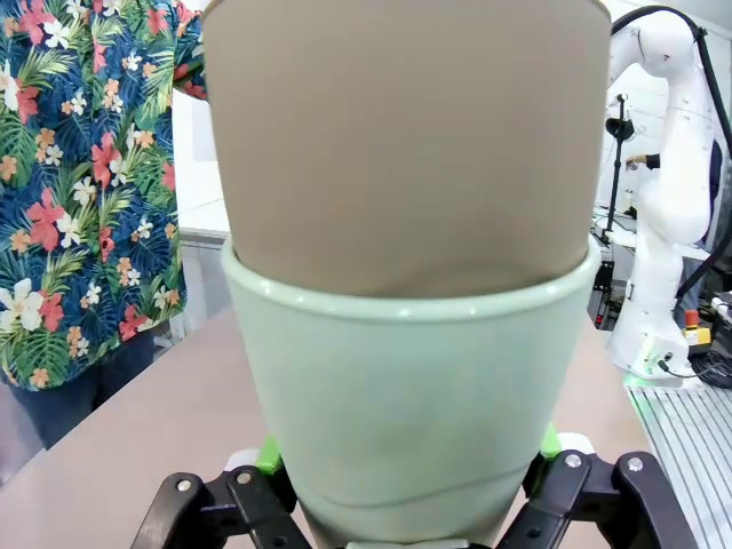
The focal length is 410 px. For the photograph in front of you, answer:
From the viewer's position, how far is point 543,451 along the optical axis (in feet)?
0.309

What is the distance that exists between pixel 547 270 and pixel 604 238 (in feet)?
7.329

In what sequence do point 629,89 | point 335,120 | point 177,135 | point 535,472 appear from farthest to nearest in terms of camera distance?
point 629,89 → point 177,135 → point 535,472 → point 335,120

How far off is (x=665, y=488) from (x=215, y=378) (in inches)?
18.34

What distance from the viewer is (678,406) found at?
0.625 m

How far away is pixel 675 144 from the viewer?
1.954 feet

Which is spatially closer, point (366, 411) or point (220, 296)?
point (366, 411)

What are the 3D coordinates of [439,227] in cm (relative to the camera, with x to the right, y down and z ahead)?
(0.9, -0.7, 5.3)

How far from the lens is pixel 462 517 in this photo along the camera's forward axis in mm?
81

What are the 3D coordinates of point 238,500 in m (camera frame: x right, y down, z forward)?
(-0.030, 0.051, 0.084)

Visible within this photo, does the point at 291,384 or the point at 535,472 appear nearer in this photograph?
the point at 291,384

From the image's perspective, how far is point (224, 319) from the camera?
1.955 ft

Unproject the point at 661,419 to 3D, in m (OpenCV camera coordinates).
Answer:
(0.539, 0.252, 0.594)

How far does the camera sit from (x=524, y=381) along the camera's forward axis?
0.065m

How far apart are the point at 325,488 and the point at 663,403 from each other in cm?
83.3

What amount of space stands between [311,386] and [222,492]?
0.162 ft

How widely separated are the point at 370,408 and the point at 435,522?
1.50 inches

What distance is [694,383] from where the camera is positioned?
69.1 centimetres

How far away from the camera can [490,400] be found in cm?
6.5

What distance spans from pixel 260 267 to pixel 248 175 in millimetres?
14

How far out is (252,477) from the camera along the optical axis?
3.61 inches

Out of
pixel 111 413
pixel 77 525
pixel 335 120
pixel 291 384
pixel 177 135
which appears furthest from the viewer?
pixel 177 135

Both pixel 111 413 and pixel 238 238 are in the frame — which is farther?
pixel 111 413
